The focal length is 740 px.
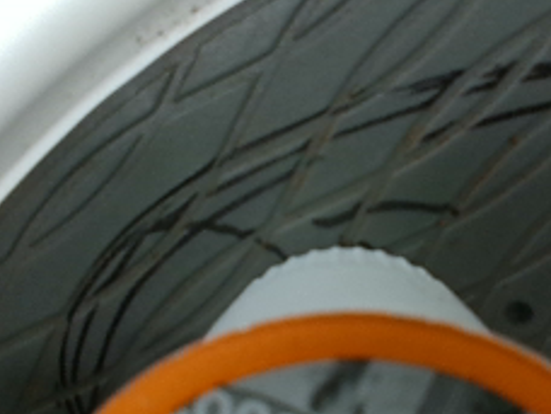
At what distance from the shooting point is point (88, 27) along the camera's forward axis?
0.280 ft

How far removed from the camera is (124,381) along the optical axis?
3.99 inches

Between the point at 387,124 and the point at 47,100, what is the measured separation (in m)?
0.041

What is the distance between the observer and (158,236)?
96 millimetres

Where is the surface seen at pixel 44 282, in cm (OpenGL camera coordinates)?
(-3.0, -1.0, -9.9)

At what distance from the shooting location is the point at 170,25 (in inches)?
3.51

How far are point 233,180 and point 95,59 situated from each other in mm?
22

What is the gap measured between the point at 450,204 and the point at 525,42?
0.070 ft

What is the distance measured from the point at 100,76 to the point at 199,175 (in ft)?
0.055

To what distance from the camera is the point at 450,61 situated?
8.8 centimetres

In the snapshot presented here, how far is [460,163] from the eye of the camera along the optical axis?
9.1 cm

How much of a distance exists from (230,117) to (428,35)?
0.086ft

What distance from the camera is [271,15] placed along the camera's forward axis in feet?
0.292

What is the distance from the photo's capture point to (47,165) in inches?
3.75

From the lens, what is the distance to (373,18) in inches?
3.47

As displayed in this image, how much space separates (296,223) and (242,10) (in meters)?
0.027

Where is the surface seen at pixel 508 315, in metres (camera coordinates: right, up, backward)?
(0.030, -0.014, -0.095)

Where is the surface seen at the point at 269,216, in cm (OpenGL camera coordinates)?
(-0.1, -0.1, -9.5)
